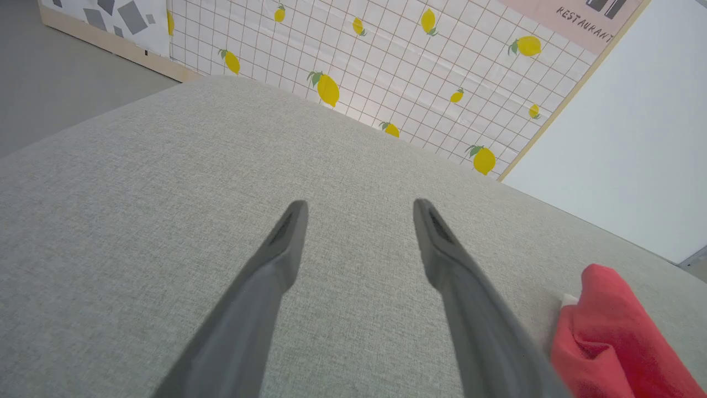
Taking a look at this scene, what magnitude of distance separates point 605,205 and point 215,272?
137.3cm

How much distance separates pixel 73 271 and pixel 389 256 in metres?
0.20

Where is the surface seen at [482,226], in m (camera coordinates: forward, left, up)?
(0.307, -0.147, -0.041)

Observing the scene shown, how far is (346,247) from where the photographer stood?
21.5 cm

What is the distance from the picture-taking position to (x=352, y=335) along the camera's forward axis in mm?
167

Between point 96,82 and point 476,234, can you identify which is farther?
point 96,82

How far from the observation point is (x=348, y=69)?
79.0 centimetres

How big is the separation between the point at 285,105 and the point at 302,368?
1.030 ft

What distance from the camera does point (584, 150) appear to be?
92.8 cm

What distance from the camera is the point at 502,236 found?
1.007ft

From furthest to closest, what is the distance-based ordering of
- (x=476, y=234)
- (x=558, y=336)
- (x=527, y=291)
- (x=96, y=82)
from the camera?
1. (x=96, y=82)
2. (x=476, y=234)
3. (x=527, y=291)
4. (x=558, y=336)

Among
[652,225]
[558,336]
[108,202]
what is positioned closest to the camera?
[108,202]

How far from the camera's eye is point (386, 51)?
0.74 m

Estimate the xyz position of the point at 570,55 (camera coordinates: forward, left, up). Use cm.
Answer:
(66.4, -55.1, 33.9)

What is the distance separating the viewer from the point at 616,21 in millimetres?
608

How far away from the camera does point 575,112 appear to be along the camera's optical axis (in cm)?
86.5

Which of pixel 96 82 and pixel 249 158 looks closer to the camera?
pixel 249 158

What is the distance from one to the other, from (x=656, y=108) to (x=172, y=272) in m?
1.29

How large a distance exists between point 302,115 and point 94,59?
946mm

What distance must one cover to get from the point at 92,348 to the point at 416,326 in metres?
0.18

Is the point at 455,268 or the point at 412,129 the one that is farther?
the point at 412,129

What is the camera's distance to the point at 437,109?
80.4 centimetres

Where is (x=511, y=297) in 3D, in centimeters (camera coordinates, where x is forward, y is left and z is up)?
(23.8, -14.1, -9.5)
